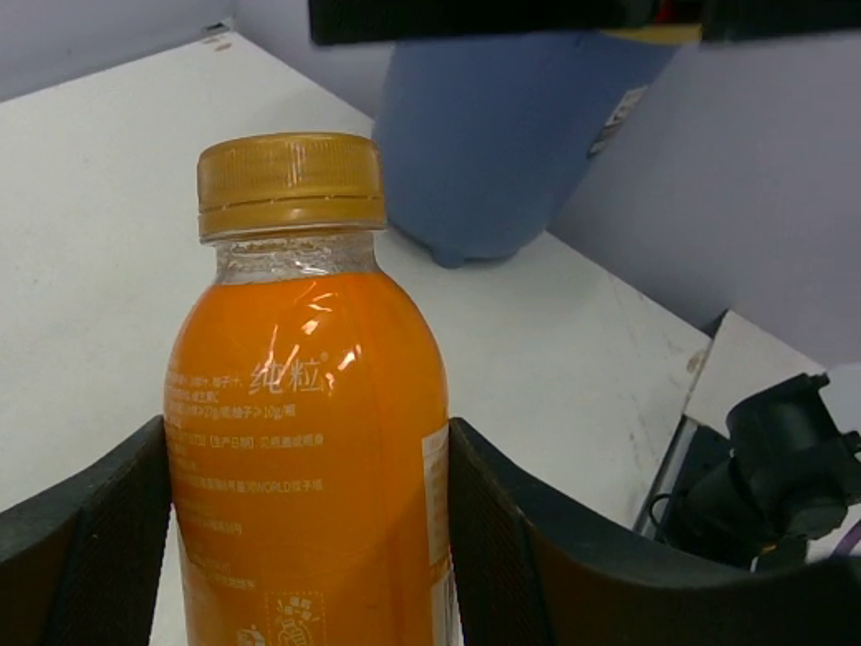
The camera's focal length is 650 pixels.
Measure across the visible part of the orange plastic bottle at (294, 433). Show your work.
Real span ≈ 5.6 cm
Edge pixels: (168, 445), (450, 419)
Apparent span = √((450 - 168)² + (445 - 419)²) = 283 px
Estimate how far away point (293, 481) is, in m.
0.114
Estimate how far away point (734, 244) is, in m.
0.673
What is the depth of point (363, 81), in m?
0.797
